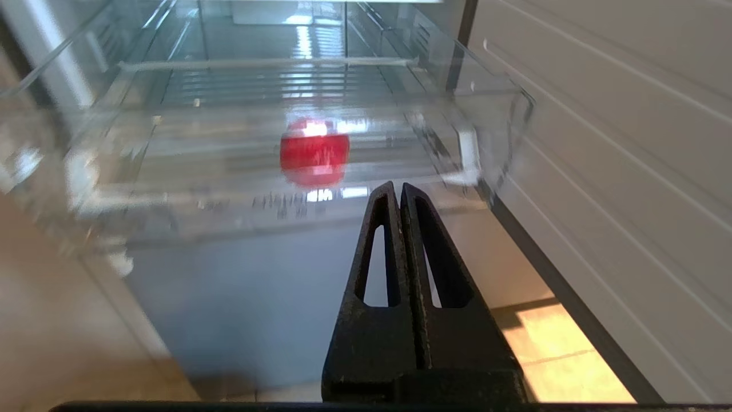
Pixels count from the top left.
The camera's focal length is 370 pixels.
The surface at (107, 63) appears at a camera distance of 49 cm.
From the viewpoint of this photo, the surface at (242, 72) is 56 cm away.
Taking depth into account, the surface at (162, 42) and the surface at (112, 69) are 8 cm apart.
The Euclidean distance from the surface at (99, 96) to the surface at (242, 72) measures 19 cm.
Measured from the camera, the surface at (162, 42) is 51 cm away.
